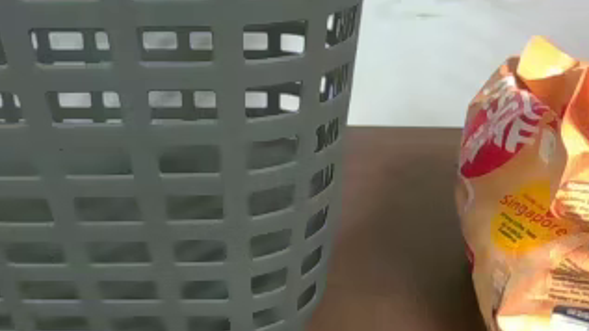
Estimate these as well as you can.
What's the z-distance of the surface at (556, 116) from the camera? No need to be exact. 27 centimetres
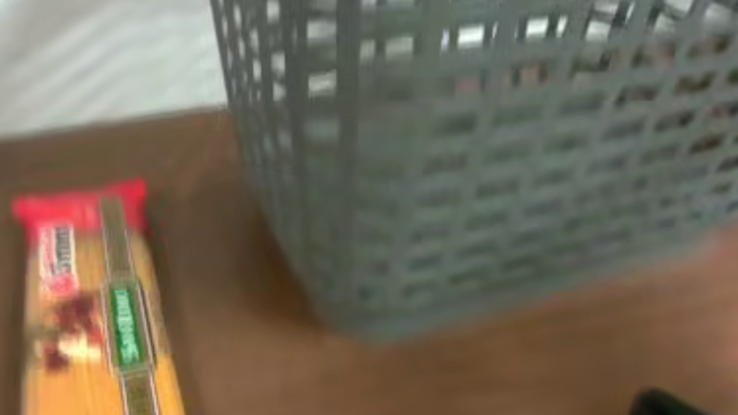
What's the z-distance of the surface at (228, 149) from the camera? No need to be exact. 60 centimetres
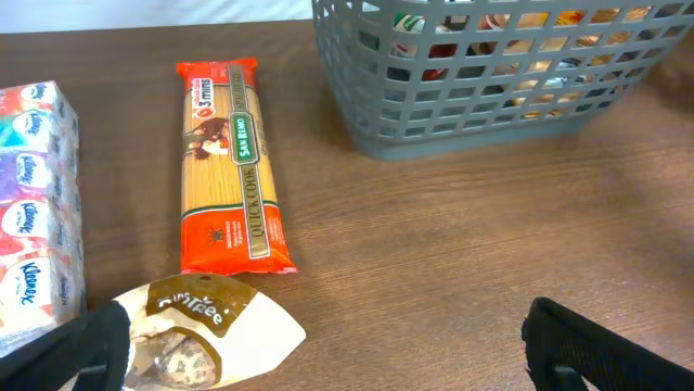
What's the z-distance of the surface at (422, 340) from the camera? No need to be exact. 28 centimetres
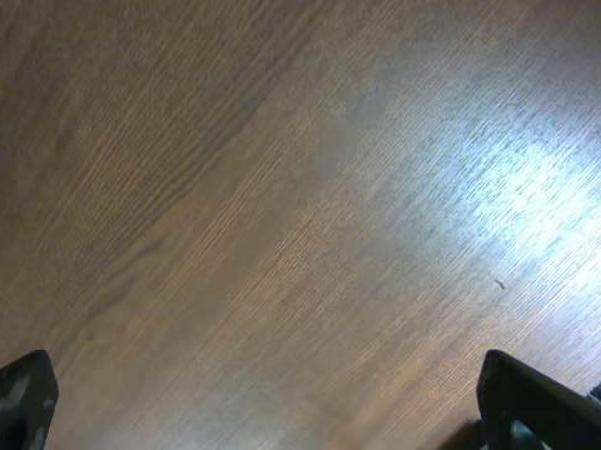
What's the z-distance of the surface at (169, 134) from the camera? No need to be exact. 26 centimetres
